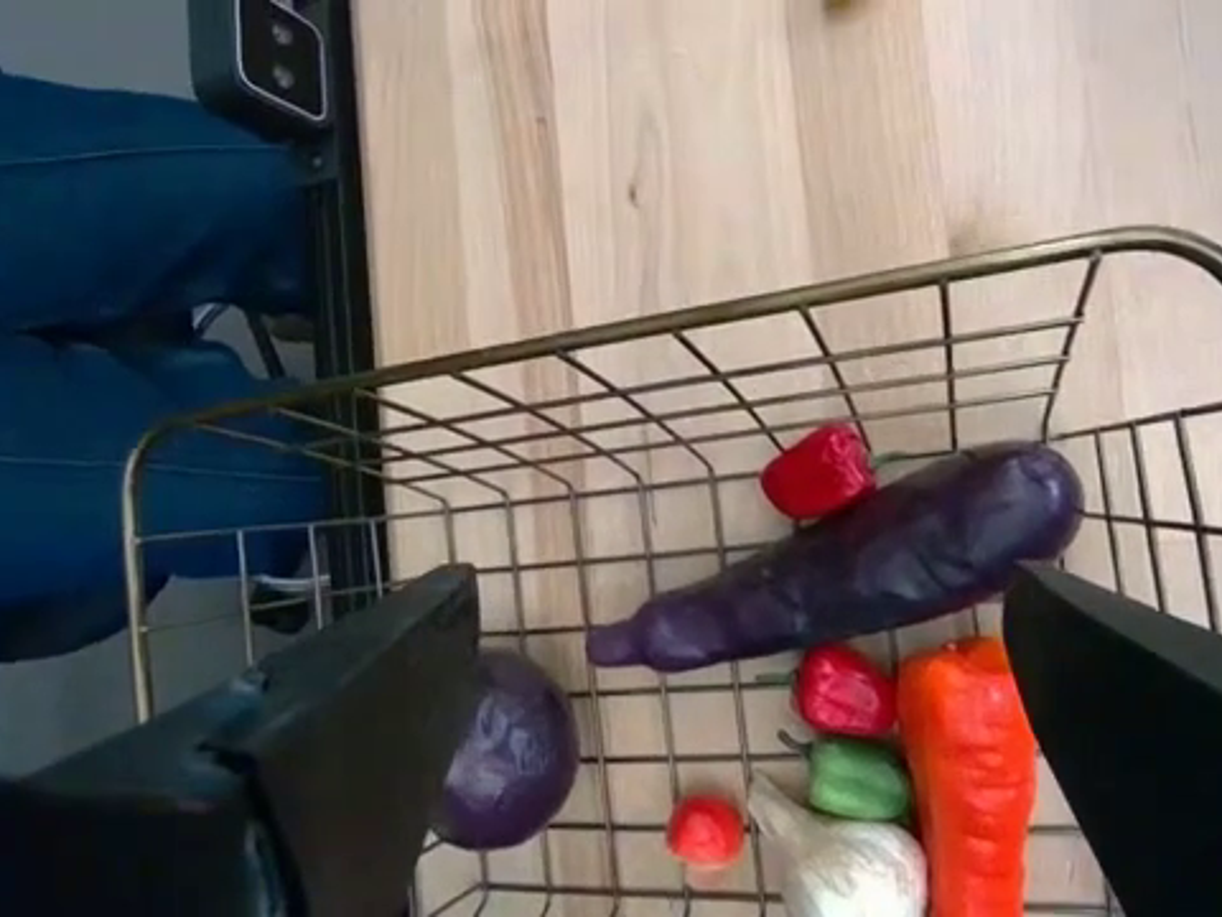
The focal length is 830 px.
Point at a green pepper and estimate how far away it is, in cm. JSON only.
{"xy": [856, 767], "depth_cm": 27.6}
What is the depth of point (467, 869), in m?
0.34
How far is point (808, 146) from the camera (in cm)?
30.3
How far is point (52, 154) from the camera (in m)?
0.64
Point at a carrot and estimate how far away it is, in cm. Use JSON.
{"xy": [963, 722], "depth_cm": 25.4}
